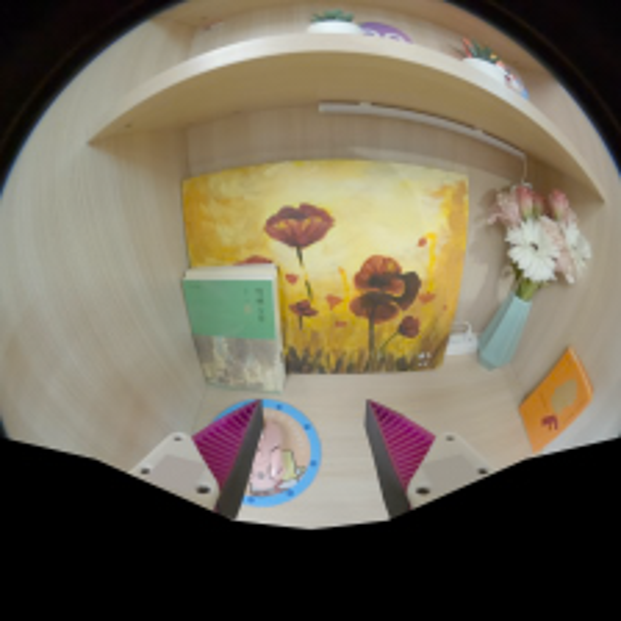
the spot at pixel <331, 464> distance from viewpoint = 34 cm
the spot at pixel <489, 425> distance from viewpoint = 34 cm
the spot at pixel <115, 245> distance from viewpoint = 21 cm
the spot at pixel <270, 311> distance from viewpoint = 39 cm
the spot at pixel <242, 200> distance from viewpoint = 35 cm
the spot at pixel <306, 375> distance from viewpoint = 49 cm
